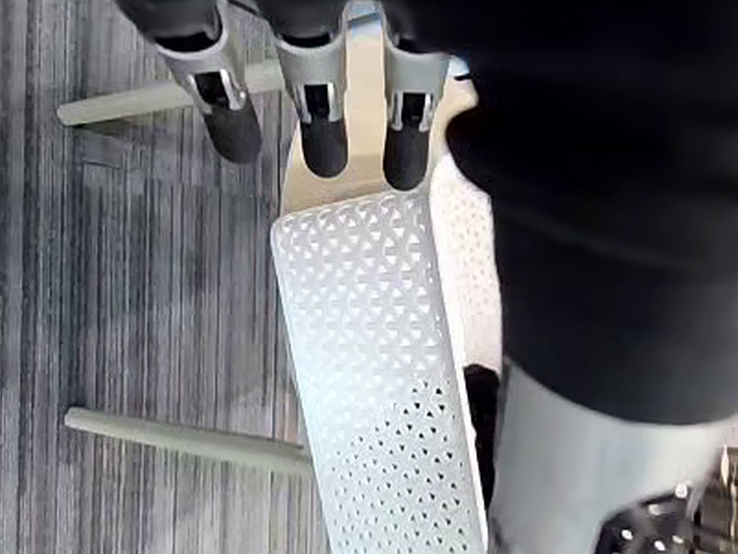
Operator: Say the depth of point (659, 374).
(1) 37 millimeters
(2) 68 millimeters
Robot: 2
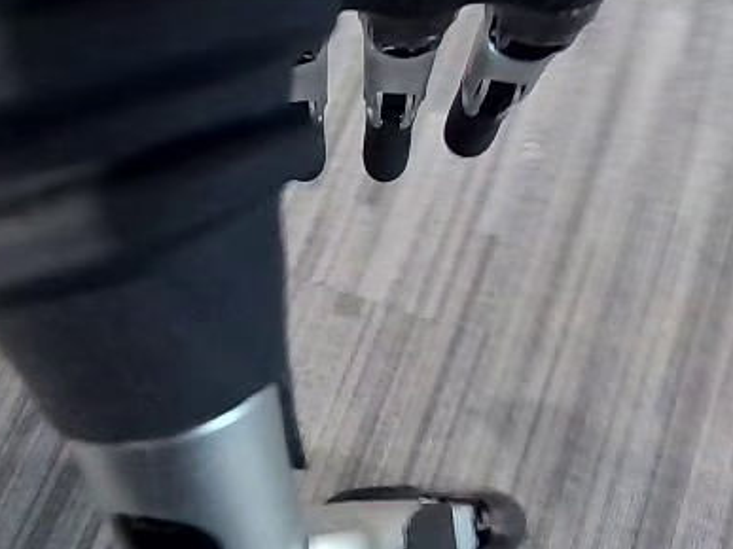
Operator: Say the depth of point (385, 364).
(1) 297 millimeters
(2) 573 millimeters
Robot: 2
